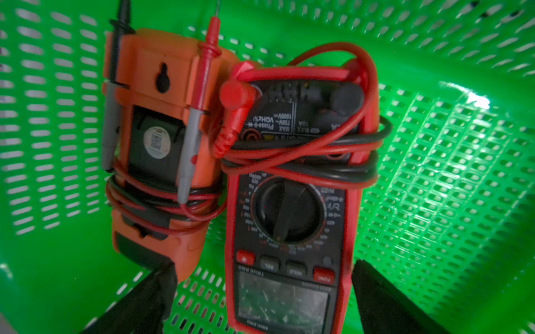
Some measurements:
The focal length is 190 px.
Determine whether the basket seen at column 452, row 249 or the red meter seen at column 296, row 142 is closer to the gripper's fingertip.
Answer:
The red meter.
